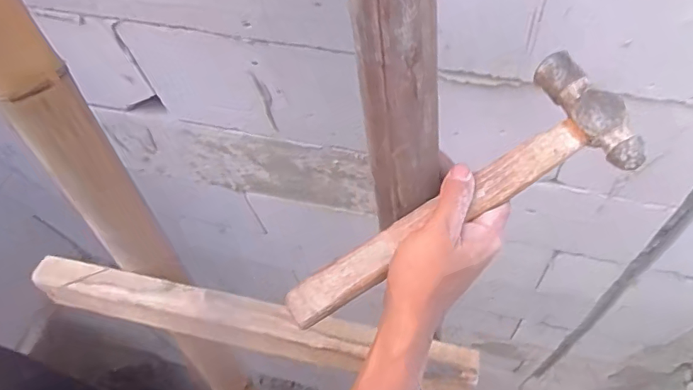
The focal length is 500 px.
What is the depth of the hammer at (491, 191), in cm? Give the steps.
Edge pixels: (285, 302), (637, 134)
Actual size across the view ≈ 30.5 cm
Size in the image = √((637 - 285)² + (302 - 134)²) = 390 px
Distance = focal length × actual size / size in the image = 500 × 30.5 / 390 = 39.1 cm
